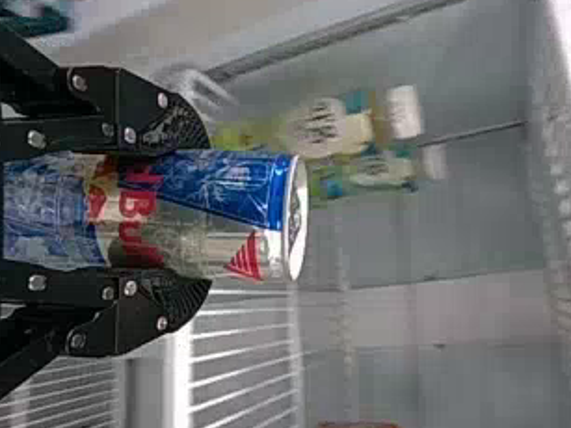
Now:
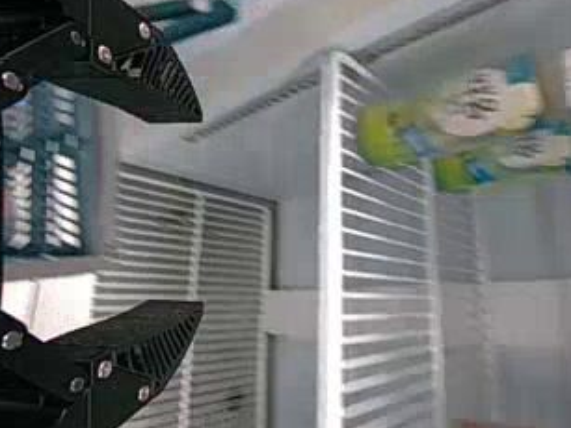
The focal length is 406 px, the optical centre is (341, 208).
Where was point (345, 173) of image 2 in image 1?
hidden
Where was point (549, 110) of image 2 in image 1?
[379, 139]
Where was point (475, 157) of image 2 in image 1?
[332, 174]
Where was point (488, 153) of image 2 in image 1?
[342, 171]
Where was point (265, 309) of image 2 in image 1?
hidden
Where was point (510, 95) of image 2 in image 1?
[346, 124]
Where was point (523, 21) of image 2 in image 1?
[363, 57]
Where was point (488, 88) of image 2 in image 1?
[328, 116]
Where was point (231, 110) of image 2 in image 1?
hidden
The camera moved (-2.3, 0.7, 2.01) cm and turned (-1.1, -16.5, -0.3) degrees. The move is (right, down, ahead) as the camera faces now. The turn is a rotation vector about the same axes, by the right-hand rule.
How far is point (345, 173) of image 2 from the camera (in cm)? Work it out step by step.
In image 1: hidden, so can't triangulate
Depth by eye ≈ 34.4 cm
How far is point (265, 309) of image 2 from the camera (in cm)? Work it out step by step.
In image 1: hidden, so can't triangulate
Depth by eye ≈ 81.1 cm
